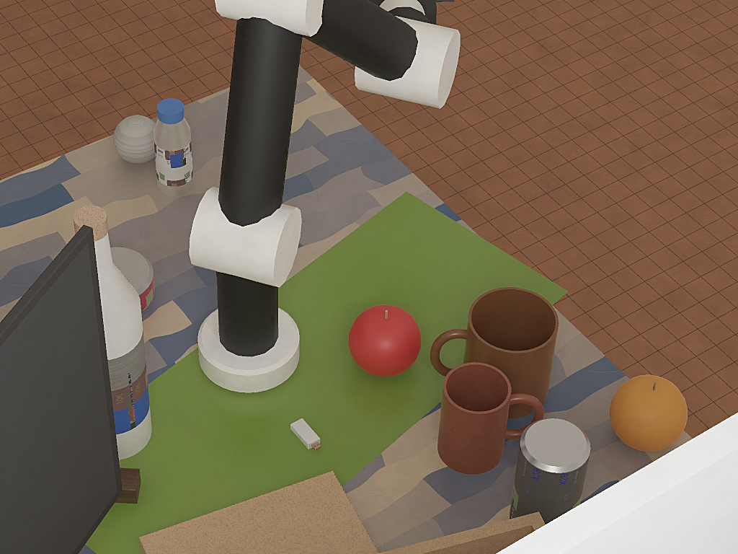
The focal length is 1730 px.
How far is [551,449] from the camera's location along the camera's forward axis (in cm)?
161.5

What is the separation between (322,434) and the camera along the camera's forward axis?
5.829 ft

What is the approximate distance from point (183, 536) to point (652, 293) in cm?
159.1

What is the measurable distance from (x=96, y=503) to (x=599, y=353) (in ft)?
2.015

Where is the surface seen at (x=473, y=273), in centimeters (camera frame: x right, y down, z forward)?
(11.8, -0.4, 194.8)

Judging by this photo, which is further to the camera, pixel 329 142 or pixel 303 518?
pixel 329 142

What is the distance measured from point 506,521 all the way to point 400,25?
1.637ft

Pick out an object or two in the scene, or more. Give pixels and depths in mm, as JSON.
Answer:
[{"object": "plug", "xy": [305, 434], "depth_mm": 1765}]

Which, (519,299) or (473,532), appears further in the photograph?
(519,299)

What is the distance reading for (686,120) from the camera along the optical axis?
3415 mm

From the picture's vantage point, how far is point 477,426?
169.3 centimetres

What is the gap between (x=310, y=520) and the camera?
1.672 meters

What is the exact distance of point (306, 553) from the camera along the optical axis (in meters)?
1.644

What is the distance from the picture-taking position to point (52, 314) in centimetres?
131.1

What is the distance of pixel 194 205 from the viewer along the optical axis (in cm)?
201.2

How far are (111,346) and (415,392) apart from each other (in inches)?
13.92

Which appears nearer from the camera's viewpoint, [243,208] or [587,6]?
[243,208]

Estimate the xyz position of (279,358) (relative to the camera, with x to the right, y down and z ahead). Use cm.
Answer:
(-9.3, 8.4, 180.2)
